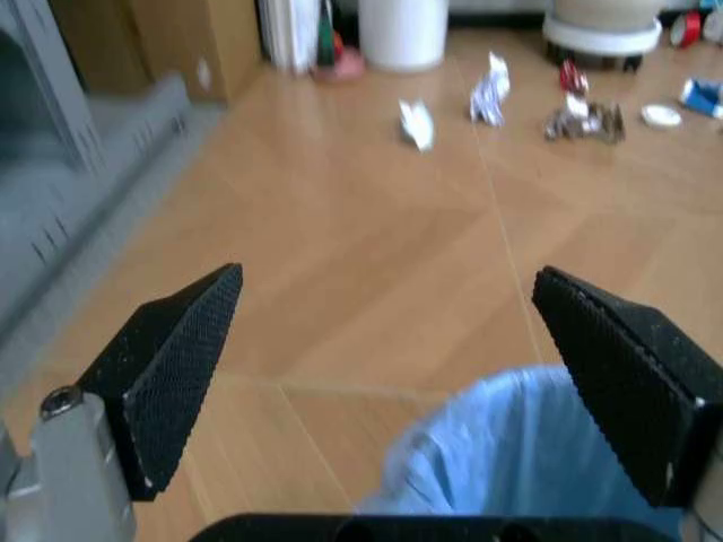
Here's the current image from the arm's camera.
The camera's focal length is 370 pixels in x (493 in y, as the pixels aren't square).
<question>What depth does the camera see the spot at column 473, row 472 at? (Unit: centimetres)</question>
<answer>24 centimetres.</answer>
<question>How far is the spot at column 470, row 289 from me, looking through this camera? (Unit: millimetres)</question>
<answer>639 millimetres.</answer>
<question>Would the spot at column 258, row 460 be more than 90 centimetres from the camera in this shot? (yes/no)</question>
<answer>No.</answer>
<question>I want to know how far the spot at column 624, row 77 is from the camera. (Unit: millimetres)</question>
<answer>1263 millimetres.</answer>
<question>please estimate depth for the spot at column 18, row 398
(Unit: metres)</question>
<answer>0.52 metres.</answer>
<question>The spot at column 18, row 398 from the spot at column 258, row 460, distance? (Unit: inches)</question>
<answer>15 inches.</answer>
